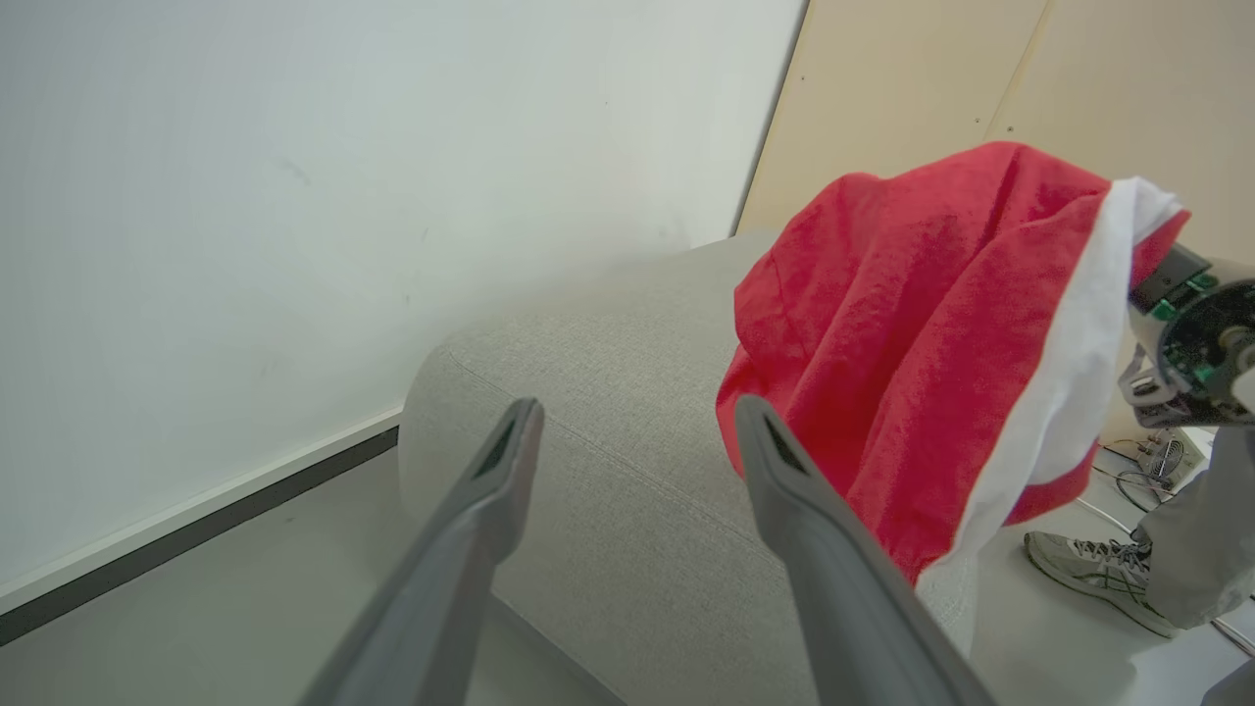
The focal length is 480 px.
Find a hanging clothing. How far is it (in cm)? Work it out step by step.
Pixel: (903, 325)
Opposite edges: (792, 219), (1096, 441)
Apparent size = sqrt((1096 - 792)^2 + (441 - 219)^2) = 376 px
True size ≈ 15.7 cm
Distance from the camera = focal length * true size / apparent size = 480 * 15.7 / 376 = 20.0 cm
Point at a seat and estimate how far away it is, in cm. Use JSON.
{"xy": [588, 373], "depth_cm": 45.6}
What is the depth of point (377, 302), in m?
0.653
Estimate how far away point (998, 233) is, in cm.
18.2
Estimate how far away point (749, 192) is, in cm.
155.9
